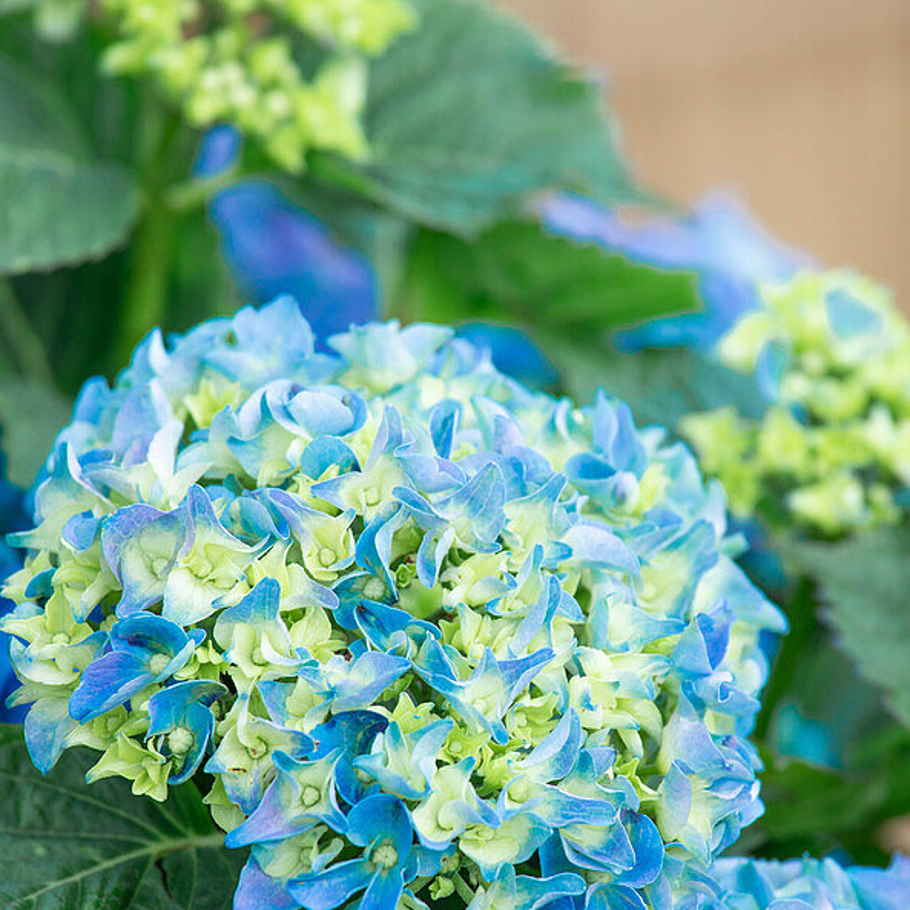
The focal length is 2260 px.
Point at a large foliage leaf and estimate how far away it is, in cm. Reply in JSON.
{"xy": [40, 873], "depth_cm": 43.2}
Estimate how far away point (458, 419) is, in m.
0.431
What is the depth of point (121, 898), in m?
0.437
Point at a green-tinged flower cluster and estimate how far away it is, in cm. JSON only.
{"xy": [866, 415], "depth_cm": 55.1}
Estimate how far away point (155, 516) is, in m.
0.404
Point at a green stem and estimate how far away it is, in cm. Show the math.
Position in the image: (149, 250)
Opposite edges: (126, 362), (172, 115)
Size in the image = √((172 - 126)² + (362 - 115)²) = 251 px
Physical size ≈ 6.5 cm
Distance from the camera = focal length · physical size / size in the image = 2260 · 6.5 / 251 = 58.5 cm
